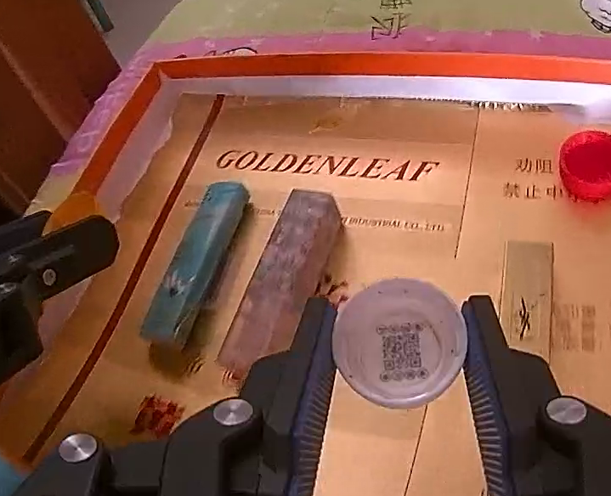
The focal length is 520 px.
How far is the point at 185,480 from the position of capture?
0.233 ft

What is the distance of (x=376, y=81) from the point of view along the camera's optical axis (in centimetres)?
24.6

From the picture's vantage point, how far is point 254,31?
0.337 m

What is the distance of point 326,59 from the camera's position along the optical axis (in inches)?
9.68

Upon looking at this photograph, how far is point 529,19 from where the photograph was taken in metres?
0.263

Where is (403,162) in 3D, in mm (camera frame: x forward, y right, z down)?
(233, 44, -39)

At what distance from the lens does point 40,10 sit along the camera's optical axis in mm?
304

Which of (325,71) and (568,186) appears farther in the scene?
(325,71)

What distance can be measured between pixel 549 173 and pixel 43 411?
0.820ft

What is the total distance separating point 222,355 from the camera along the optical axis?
188 mm

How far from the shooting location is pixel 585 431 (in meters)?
0.070

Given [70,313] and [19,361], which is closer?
[19,361]

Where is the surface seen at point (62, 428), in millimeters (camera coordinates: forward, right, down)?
(200, -108, 80)

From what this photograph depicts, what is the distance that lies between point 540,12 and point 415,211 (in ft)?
0.526

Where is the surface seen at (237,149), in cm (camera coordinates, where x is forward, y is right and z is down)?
(27.1, -3.7, -5.1)

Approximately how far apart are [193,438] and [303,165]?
0.610 feet

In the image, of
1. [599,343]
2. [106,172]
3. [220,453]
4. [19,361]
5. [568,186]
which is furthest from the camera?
[106,172]

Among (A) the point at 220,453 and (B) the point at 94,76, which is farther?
(B) the point at 94,76

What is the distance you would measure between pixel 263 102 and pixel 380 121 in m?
0.071

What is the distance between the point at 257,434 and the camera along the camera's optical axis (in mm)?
84

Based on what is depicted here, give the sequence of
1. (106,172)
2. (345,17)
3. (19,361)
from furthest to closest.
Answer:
(345,17)
(106,172)
(19,361)

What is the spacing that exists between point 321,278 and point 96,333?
0.113 meters

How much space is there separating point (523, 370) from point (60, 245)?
145 mm
